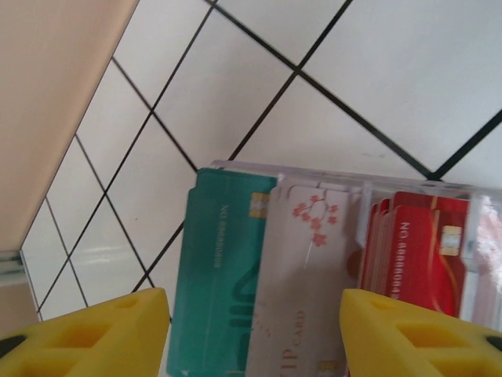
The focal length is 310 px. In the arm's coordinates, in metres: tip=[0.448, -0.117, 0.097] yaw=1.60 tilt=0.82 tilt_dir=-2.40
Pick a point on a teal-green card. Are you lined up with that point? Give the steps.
Teal-green card: at (227, 200)
Spot straight below the gripper: (301, 287)
Offset right in the image ≈ -0.028 m
Offset up in the image ≈ 0.035 m
Image right, in the arm's axes = (cos(yaw), sin(yaw)) = (cos(1.60), sin(1.60)) = (-0.029, 1.000)
Image up, in the arm's axes = (-sin(yaw), cos(yaw)) = (-1.000, -0.029)
Move = offset right * image right + offset up * image up = -0.028 * (-0.029, 1.000) + 0.035 * (-1.000, -0.029) = (-0.034, -0.029) m
New position = tip + move = (0.448, -0.117) + (-0.034, -0.029) = (0.414, -0.146) m
Length of the move = sqrt((-0.034)^2 + (-0.029)^2) = 0.045 m
Lined up (within 0.02 m)? 0.045 >= 0.02, so no
